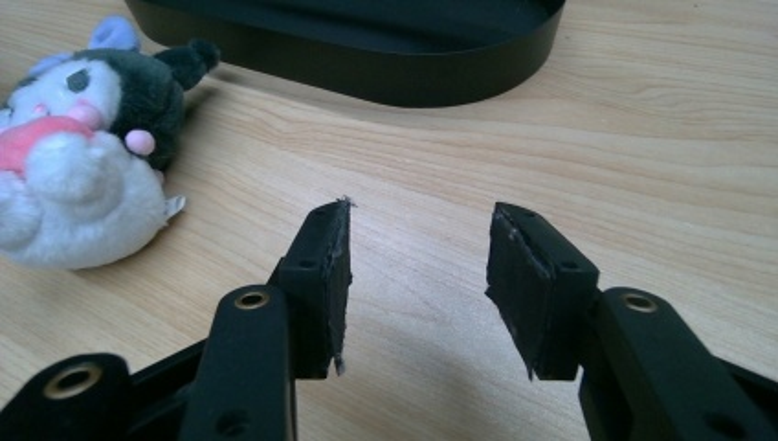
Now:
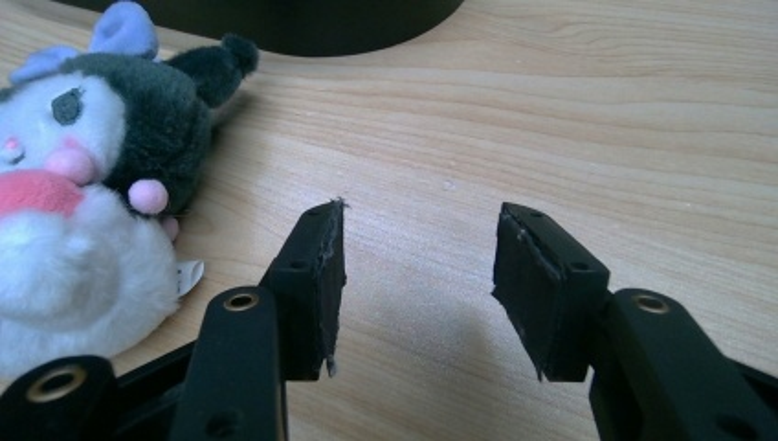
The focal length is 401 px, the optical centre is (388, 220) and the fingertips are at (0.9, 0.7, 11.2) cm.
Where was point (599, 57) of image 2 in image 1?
[683, 120]
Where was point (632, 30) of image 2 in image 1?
[714, 94]
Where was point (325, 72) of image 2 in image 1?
[420, 122]
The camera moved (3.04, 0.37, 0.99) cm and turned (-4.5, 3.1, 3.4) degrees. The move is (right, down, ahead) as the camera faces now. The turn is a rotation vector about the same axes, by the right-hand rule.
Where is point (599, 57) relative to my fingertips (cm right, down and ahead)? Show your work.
Same point in image 1: (683, 120)
Lens distortion: small
Without the rotation = (683, 120) rotated by (4.5, -3.1, -3.4) degrees = (650, 74)
Parallax in x = 650 - 599 = 51 px
Pixels from centre = 650 - 388 = 262 px
Depth = (focal length * move right - pixels from centre * move ahead) / parallax = (401 * 3.04 - 262 * 0.99) / 51 = (1219.04 - 259.38) / 51 = 959.66 / 51 = 18.8 cm
Right of the camera = (x - centre x) * depth / focal length = (599 - 388) * 18.8 / 401 = 9.9 cm
Down from the camera = (y - centre y) * depth / focal length = (57 - 220) * 18.8 / 401 = -7.6 cm
Offset = (right, down, depth) - fingertips = (9.9, -7.6, 18.8) - (0.9, 0.7, 11.2) = (9.0, -8.3, 7.6) cm
Between the fingers? no
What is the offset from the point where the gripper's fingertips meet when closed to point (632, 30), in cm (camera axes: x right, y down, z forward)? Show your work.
Same point in image 1: (714, 94)
Lens distortion: small
Without the rotation = (714, 94) rotated by (4.5, -3.1, -3.4) degrees = (680, 46)
Parallax in x = 680 - 632 = 48 px
Pixels from centre = 680 - 388 = 292 px
Depth = (focal length * move right - pixels from centre * move ahead) / parallax = (401 * 3.04 - 292 * 0.99) / 48 = (1219.04 - 289.08) / 48 = 929.96 / 48 = 19.4 cm
Right of the camera ≈ 12.0 cm
Down from the camera ≈ -9.3 cm
Offset = (right, down, depth) - fingertips = (12.0, -9.3, 19.4) - (0.9, 0.7, 11.2) = (11.1, -10.0, 8.2) cm
Between the fingers? no
